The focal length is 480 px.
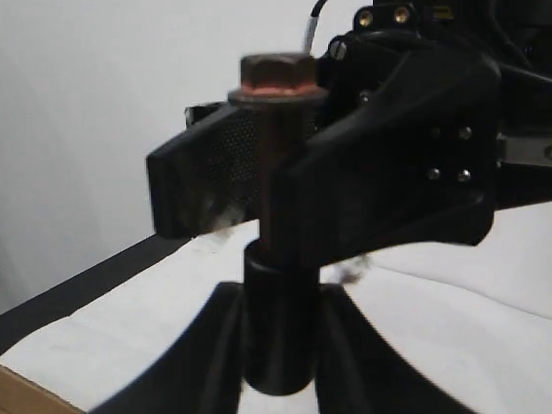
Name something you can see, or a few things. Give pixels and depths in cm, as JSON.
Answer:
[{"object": "bolt", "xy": [279, 77], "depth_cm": 9.0}, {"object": "sleeve", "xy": [277, 334], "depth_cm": 10.5}]

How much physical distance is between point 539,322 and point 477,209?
68.9 centimetres

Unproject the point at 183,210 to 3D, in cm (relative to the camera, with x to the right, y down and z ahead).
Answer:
(-2.2, 0.1, 11.6)

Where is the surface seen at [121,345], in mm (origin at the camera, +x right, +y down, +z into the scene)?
(-181, 161, 572)

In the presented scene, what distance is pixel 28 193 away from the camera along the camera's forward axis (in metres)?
1.146

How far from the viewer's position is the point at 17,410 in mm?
458

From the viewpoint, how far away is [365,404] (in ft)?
0.228

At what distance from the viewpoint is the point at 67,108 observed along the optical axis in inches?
39.75

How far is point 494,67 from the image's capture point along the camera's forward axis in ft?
0.399

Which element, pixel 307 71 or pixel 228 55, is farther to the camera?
pixel 228 55

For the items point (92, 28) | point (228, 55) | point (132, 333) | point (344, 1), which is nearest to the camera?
point (132, 333)

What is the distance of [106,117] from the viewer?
3.194ft

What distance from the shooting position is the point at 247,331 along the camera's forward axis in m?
0.108

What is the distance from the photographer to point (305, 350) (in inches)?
4.27

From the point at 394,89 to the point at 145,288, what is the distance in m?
0.629

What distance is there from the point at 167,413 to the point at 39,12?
108.8 centimetres

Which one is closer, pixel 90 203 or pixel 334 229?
pixel 334 229

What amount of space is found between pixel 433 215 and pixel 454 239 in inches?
0.47
